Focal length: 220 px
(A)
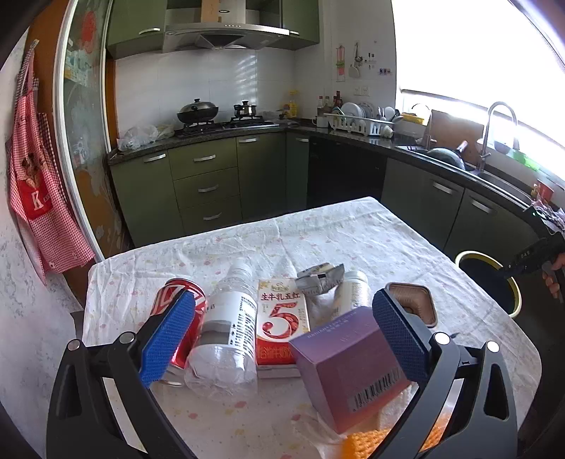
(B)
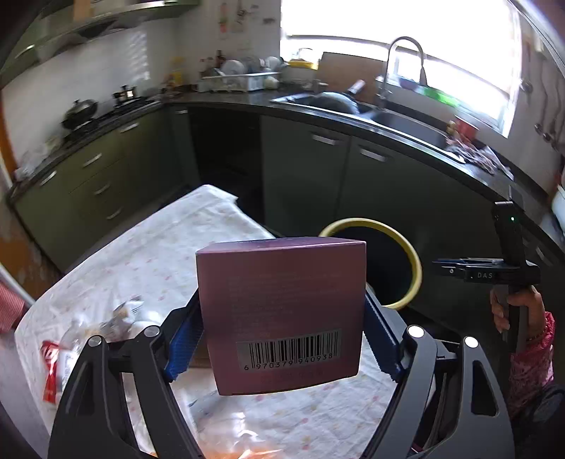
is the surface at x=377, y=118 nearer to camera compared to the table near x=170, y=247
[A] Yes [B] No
[B]
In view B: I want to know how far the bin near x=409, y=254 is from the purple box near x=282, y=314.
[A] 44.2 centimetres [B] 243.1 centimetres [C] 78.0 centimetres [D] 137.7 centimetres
[A]
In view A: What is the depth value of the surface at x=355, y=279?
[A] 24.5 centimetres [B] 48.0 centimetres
[A]
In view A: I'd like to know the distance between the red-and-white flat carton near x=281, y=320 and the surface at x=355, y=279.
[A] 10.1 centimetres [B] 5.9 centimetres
[A]
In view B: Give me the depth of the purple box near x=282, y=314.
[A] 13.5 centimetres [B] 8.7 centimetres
[B]
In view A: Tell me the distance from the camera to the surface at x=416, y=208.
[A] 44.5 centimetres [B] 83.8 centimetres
[B]
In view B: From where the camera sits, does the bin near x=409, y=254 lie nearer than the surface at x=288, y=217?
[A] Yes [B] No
[A]
